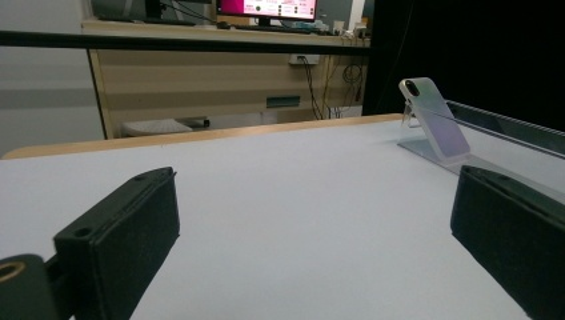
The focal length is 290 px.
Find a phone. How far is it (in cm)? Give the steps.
Pixel: (419, 90)
Edge pixels: (413, 78), (458, 160)
Size in pixels = √((458 - 413)² + (160 - 78)²) = 94 px
Physical size ≈ 14.8 cm
Depth = focal length × physical size / size in pixels = 290 × 14.8 / 94 = 45.7 cm
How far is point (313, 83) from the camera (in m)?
1.66
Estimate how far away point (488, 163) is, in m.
0.42
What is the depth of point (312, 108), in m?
1.73
